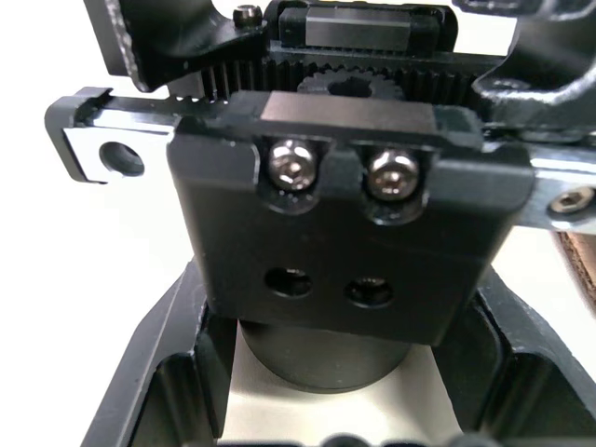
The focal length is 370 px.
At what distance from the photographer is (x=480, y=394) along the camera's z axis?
2.49 inches

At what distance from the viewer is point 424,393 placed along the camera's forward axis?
8.5 cm

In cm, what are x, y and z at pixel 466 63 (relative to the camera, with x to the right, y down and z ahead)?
(2.8, -2.6, 6.2)

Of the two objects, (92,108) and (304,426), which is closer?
(92,108)

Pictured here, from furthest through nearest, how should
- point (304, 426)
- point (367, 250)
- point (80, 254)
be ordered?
point (80, 254) > point (304, 426) > point (367, 250)

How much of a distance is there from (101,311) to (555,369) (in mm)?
99

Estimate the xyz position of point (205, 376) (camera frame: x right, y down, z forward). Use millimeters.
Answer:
(-16, 26, 62)

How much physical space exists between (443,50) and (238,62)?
1.46 inches

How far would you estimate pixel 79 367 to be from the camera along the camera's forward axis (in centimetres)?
8.7

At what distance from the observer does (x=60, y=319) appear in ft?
0.31

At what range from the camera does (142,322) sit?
0.07 m

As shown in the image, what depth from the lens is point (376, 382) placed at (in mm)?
85

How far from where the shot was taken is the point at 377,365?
0.259ft

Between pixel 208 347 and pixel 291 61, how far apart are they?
5.0 centimetres

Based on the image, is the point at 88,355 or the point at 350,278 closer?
the point at 350,278

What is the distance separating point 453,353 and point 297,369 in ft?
0.10

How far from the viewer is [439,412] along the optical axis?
83 mm

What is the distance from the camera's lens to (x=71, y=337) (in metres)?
0.09

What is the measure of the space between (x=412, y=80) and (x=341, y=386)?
0.06 meters

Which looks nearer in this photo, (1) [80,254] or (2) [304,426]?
(2) [304,426]

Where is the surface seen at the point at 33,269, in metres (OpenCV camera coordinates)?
(-0.076, 0.014, 0.107)

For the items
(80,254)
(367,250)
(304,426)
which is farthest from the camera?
(80,254)
